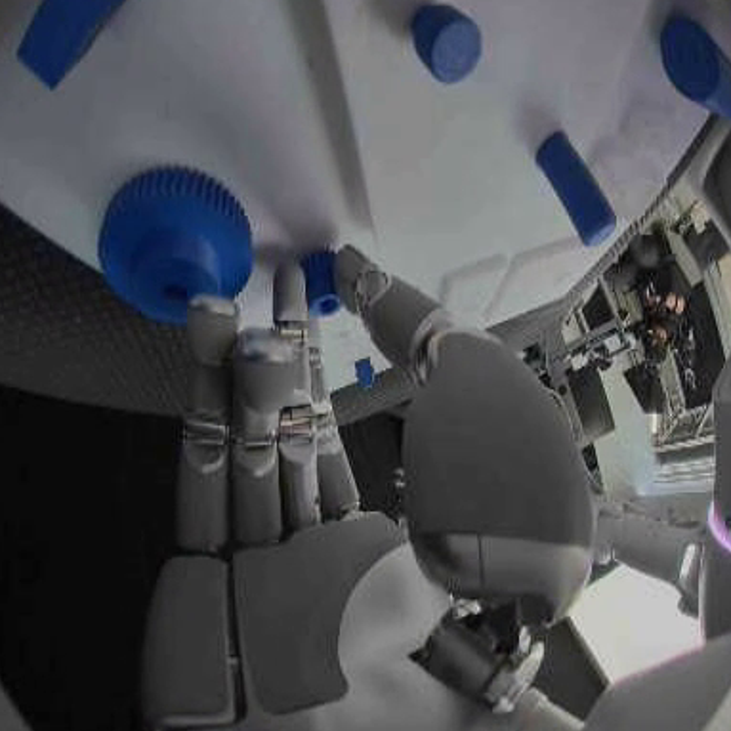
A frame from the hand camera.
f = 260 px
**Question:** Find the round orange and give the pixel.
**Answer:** Can't see any round orange.

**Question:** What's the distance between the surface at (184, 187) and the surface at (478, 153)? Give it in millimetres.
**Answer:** 101mm.

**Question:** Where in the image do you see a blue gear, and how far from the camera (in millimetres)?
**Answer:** (172, 241), 66mm

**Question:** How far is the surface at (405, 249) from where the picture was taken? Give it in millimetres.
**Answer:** 139mm.

